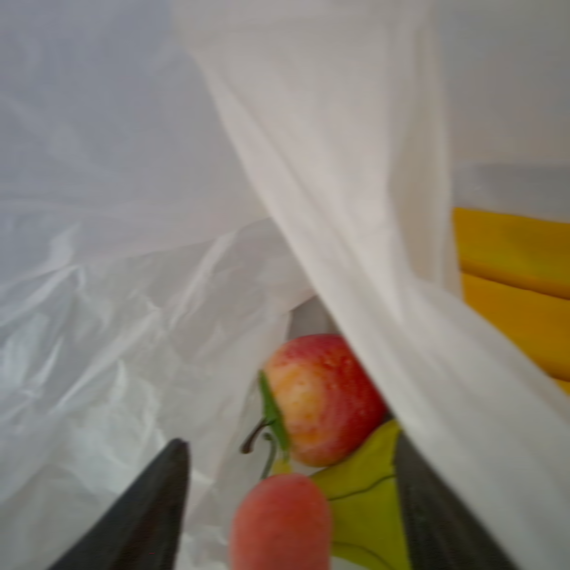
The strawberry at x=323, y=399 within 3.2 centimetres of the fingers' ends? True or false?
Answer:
false
